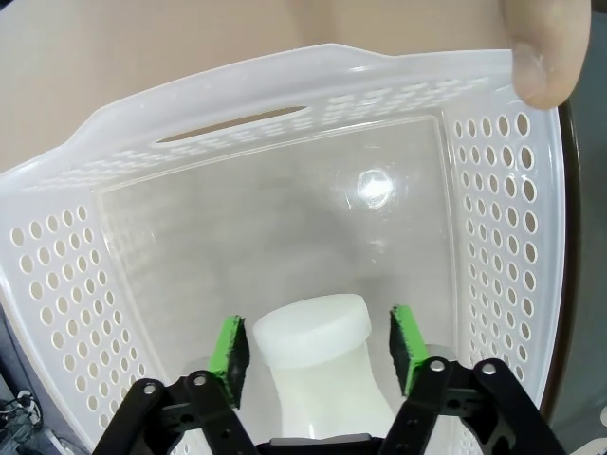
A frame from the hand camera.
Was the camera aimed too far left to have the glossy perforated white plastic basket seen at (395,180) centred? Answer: yes
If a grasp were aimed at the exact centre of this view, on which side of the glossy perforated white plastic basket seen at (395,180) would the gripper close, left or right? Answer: left
